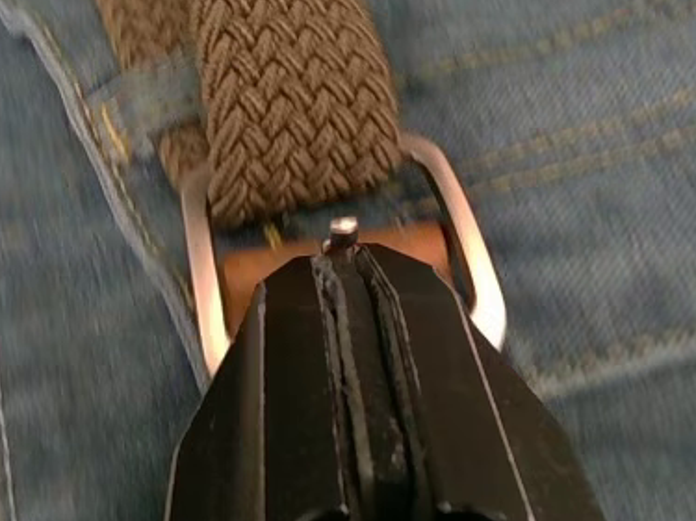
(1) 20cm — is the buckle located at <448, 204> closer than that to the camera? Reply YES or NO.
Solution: YES
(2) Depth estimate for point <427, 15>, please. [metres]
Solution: 0.118m
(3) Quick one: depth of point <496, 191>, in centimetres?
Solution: 10.6cm
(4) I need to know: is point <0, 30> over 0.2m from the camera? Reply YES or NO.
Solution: NO
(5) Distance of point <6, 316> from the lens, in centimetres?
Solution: 10.2cm
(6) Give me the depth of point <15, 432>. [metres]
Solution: 0.094m
